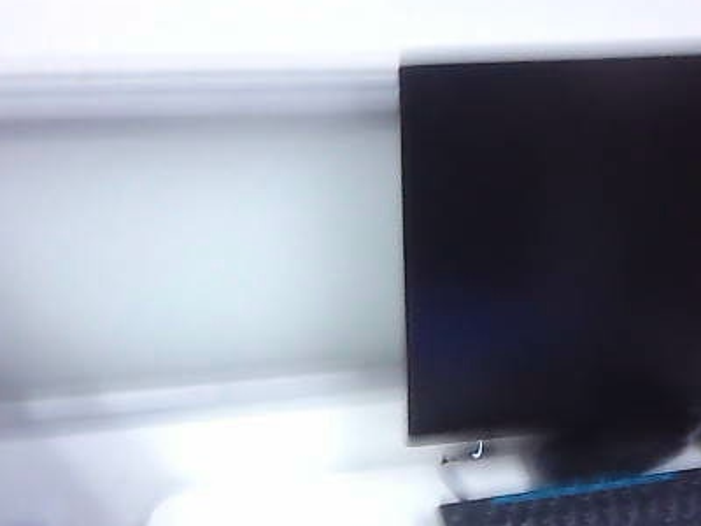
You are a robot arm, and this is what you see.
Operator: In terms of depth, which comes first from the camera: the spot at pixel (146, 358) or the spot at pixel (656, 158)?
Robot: the spot at pixel (656, 158)
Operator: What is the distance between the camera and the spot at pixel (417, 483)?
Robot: 772 millimetres
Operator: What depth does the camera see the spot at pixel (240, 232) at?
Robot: 729 millimetres
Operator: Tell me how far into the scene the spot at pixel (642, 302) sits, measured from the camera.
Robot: 656 millimetres
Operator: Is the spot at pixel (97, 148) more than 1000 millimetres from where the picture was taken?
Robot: no
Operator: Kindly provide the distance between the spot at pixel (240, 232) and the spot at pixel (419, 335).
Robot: 194 millimetres
